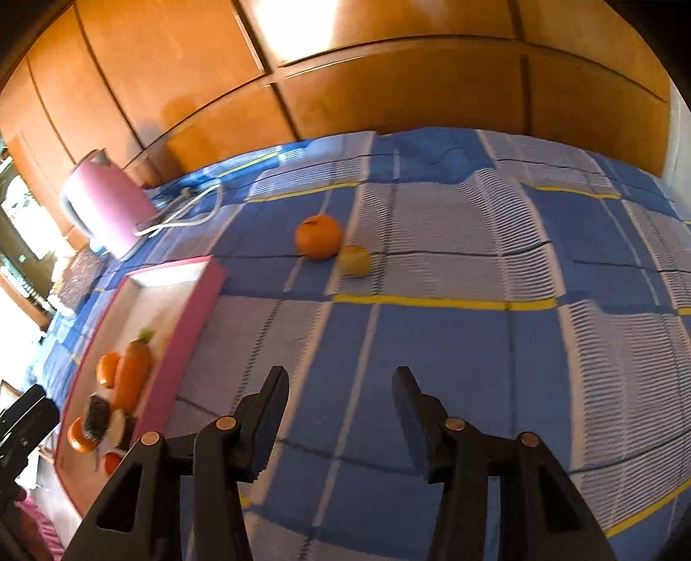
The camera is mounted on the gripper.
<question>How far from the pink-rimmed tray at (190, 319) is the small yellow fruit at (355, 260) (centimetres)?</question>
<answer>about 14.6 cm</answer>
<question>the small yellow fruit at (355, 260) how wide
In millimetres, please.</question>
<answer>about 25 mm</answer>
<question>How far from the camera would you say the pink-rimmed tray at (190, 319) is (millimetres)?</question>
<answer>about 201 mm</answer>
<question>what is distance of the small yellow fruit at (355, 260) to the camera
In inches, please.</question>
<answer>about 7.6 in</answer>
